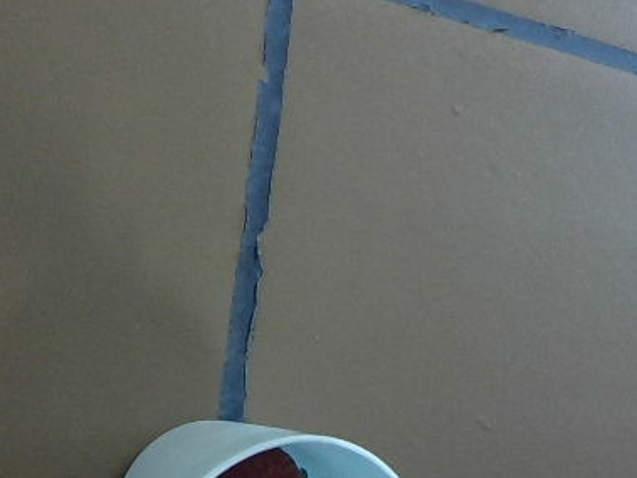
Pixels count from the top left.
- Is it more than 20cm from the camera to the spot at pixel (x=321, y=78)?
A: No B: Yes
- B
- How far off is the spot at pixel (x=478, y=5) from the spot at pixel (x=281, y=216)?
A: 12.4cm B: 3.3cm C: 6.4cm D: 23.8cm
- A
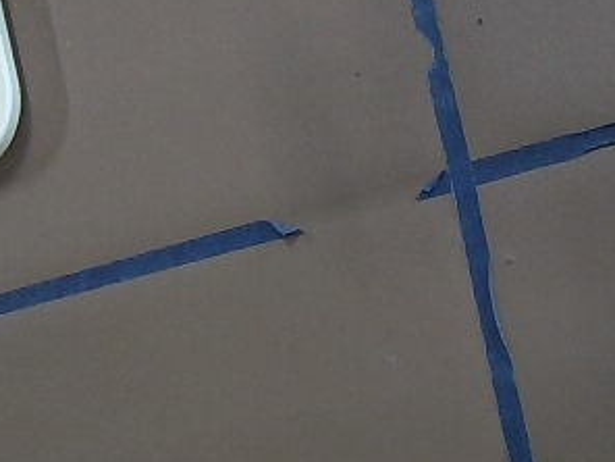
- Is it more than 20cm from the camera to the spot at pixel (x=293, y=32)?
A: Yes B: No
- A
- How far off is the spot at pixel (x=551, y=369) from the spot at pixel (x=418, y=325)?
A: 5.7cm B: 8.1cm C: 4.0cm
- A
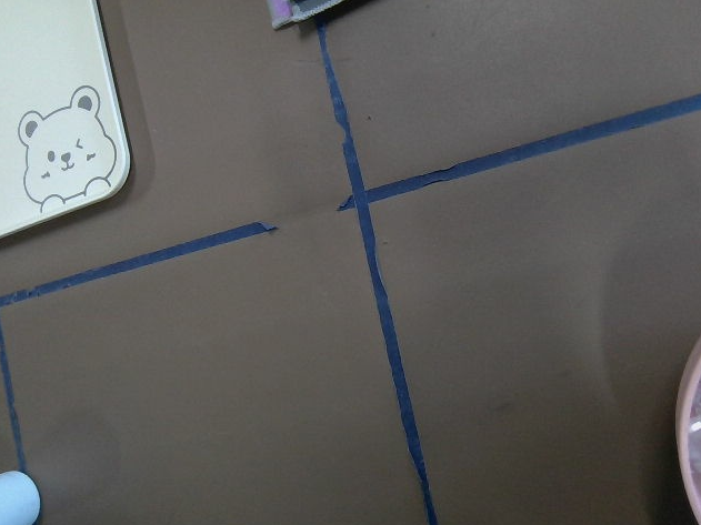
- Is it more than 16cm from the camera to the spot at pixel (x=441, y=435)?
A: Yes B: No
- A
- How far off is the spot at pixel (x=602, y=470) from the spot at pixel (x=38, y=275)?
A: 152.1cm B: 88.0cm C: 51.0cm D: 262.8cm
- C
